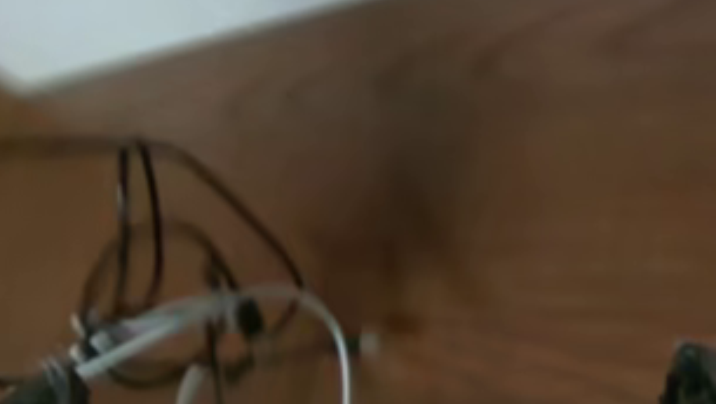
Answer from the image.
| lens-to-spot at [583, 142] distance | 50.6 centimeters |
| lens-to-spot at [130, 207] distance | 80.8 centimeters |
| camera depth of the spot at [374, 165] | 61.4 centimeters |
